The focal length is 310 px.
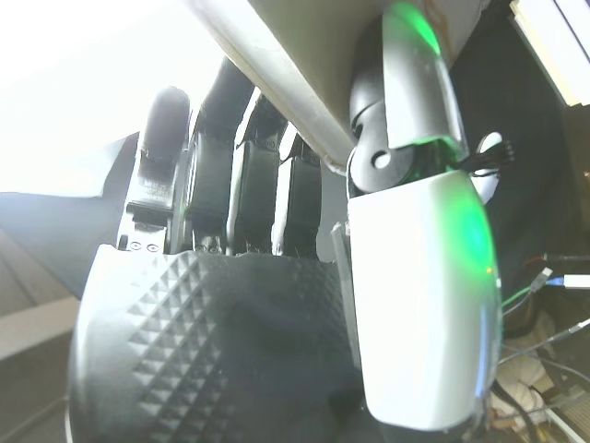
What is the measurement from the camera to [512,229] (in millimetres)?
939

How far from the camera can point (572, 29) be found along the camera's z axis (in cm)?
36.7

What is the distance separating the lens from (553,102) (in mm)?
816
